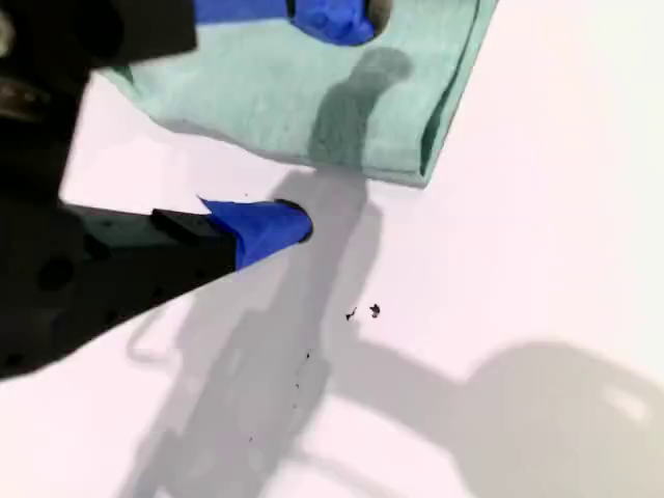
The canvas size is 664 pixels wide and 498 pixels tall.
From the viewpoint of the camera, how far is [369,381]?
120mm

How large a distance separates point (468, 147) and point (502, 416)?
7.4cm

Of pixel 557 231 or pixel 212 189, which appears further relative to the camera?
pixel 212 189

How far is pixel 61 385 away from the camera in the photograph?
18.3 centimetres

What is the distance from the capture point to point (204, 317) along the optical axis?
6.10 inches

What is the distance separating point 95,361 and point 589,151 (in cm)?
18.6

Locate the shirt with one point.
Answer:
(229, 104)

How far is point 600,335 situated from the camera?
3.88 inches

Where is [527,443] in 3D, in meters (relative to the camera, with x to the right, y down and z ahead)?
(0.038, 0.050, 0.101)

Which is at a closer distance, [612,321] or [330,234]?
[612,321]

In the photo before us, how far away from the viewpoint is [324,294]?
0.437 feet

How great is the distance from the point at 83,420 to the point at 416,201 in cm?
15.5

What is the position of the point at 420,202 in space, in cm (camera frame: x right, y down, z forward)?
(1.8, -1.2, 12.5)

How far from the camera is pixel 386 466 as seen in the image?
0.114 meters

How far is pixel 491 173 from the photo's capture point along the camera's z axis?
0.117 metres

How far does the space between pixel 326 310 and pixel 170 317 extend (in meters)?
0.066

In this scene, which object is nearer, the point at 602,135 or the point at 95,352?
the point at 602,135

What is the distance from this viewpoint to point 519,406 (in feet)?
0.338
